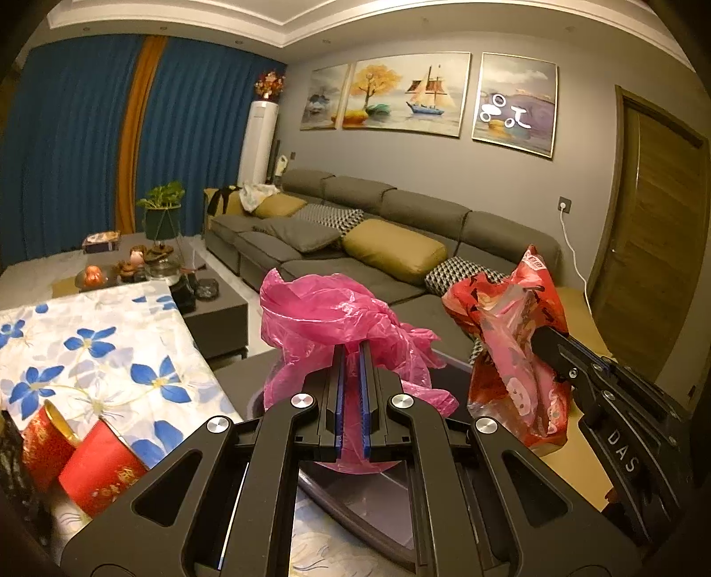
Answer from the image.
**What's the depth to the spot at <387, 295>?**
133.1 cm

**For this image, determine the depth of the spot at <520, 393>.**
12.7 cm

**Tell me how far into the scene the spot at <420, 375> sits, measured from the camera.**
12.7 cm

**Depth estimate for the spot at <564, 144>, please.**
115.9 cm

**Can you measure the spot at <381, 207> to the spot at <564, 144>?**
141.5 cm

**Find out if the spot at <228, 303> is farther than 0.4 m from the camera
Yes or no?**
yes

